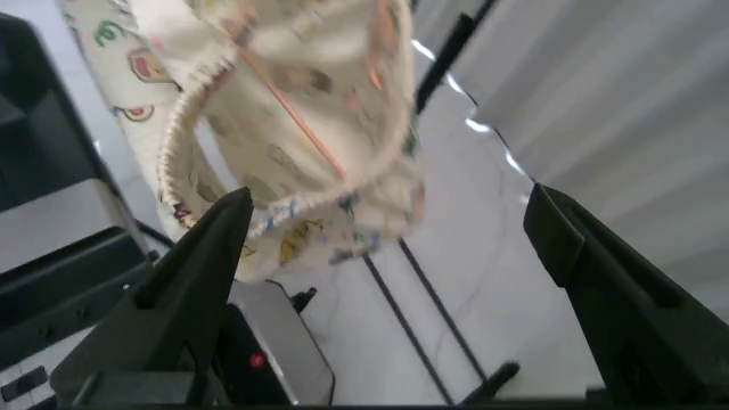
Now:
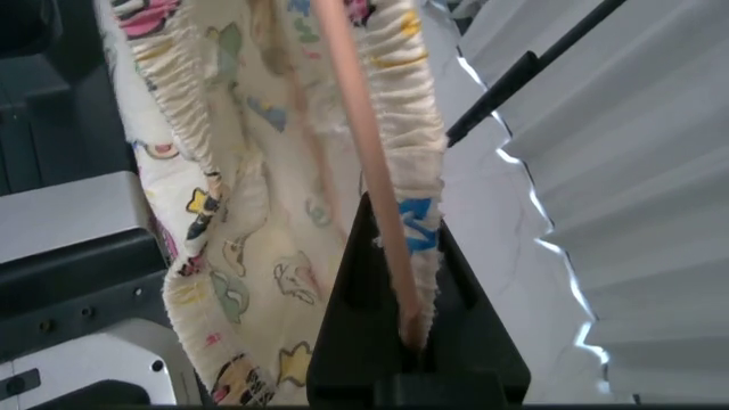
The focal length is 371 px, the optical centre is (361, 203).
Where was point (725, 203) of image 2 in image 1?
[682, 124]
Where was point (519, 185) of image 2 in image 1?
[494, 150]
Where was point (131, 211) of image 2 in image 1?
[104, 212]
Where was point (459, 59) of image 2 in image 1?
[412, 42]
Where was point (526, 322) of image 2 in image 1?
[526, 279]
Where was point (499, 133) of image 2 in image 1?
[465, 106]
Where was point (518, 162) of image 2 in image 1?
[489, 129]
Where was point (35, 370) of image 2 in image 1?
[41, 367]
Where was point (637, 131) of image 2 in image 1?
[590, 74]
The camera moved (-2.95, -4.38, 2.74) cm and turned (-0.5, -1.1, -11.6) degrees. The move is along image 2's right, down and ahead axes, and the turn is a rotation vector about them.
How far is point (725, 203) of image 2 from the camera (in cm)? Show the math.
Same point in image 1: (682, 124)
Lens distortion: small
Corrected for the turn = (682, 124) rotated by (0.5, 1.1, 11.6) degrees = (705, 187)
Shift in x = 705 - 725 = -20 px
Pixels from centre = 705 - 361 = 344 px
Depth = (focal length * move right - pixels from centre * move ahead) / shift = (371 * (-2.95) - 344 * 2.74) / (-20) = (-1094.45 - 942.56) / (-20) = -2037.01 / (-20) = 101.9 cm
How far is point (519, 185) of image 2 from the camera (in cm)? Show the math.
Same point in image 1: (494, 150)
Lens distortion: small
Corrected for the turn = (494, 150) rotated by (0.5, 1.1, 11.6) degrees = (511, 175)
Shift in y = 175 - 185 = -10 px
Pixels from centre = 175 - 203 = -28 px
Depth = (focal length * move down - pixels from centre * move ahead) / shift = (371 * (-4.38) - (-28) * 2.74) / (-10) = (-1624.98 - (-76.72)) / (-10) = -1548.26 / (-10) = 154.8 cm
